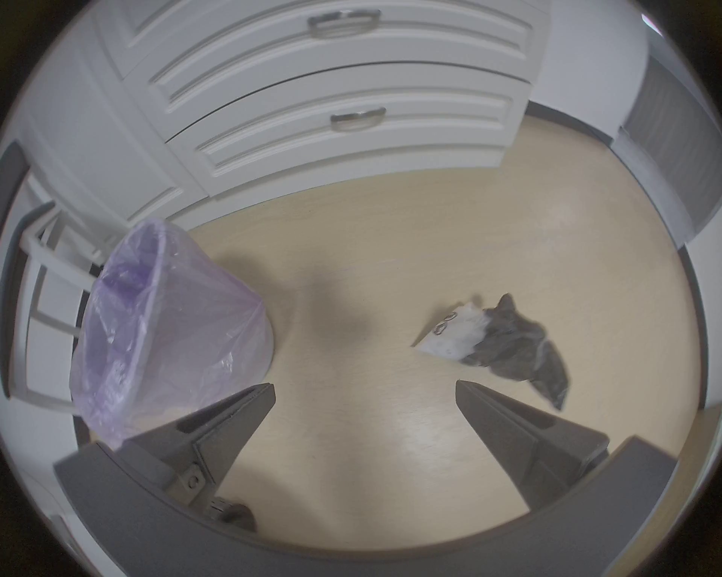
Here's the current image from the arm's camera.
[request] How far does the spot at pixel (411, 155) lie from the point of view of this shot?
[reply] approximately 40.7 cm
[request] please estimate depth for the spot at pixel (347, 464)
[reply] approximately 24.1 cm
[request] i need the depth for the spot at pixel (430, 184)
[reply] approximately 43.0 cm
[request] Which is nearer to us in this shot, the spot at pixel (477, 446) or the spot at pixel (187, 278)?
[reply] the spot at pixel (187, 278)
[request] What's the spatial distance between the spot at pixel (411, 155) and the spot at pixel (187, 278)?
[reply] approximately 49.7 cm
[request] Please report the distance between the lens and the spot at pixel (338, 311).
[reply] approximately 33.9 cm
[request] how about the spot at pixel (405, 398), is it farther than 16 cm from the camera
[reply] yep
